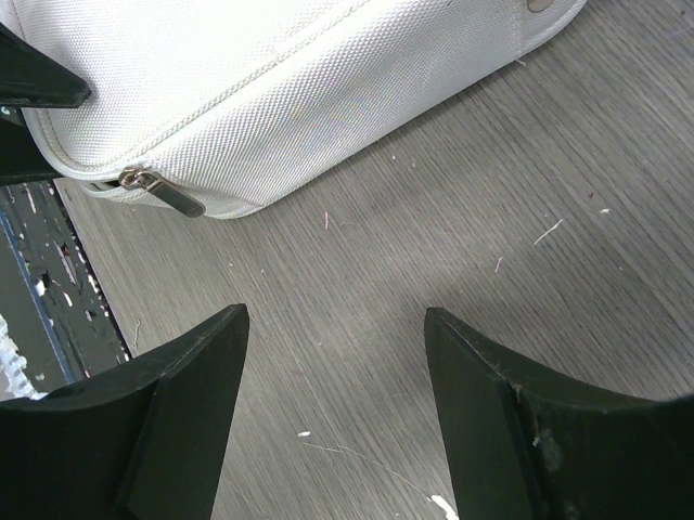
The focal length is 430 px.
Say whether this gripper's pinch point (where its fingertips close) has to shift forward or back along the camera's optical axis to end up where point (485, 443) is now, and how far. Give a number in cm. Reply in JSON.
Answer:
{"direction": "back", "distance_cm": 5.9}

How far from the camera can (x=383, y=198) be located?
0.752 ft

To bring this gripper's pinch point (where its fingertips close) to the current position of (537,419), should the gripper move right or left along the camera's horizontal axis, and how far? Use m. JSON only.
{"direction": "right", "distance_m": 0.033}

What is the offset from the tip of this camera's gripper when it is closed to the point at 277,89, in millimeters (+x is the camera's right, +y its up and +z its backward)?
(-22, 84, -9)

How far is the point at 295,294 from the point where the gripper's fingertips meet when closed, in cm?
10.3

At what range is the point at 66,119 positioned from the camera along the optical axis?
0.188 meters

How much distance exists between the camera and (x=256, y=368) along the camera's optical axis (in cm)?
26.0

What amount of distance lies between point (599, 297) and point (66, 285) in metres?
0.355

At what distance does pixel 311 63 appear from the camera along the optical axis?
15.2 cm

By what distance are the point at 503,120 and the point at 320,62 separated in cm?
10.2

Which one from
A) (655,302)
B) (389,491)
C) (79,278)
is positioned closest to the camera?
(655,302)

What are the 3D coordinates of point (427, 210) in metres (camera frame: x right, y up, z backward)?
(0.045, 0.028, -0.220)

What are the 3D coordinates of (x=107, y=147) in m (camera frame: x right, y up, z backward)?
(-0.099, 0.050, -0.179)

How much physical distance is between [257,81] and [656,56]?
0.171 m

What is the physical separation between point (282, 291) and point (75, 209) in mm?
192

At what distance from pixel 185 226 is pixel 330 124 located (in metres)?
0.140

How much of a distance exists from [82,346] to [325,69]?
283mm

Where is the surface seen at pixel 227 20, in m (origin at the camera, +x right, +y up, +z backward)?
(-0.042, 0.090, -0.155)

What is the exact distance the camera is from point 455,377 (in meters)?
0.112

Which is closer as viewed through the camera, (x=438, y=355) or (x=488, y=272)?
(x=438, y=355)

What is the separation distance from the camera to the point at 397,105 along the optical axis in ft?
0.638

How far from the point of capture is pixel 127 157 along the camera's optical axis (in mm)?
177

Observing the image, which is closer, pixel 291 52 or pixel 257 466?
pixel 291 52

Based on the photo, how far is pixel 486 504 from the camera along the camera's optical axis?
0.295ft

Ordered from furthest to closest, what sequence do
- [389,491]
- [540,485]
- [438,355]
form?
1. [389,491]
2. [438,355]
3. [540,485]

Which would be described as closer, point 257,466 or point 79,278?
point 257,466

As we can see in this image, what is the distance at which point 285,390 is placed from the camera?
0.826 feet
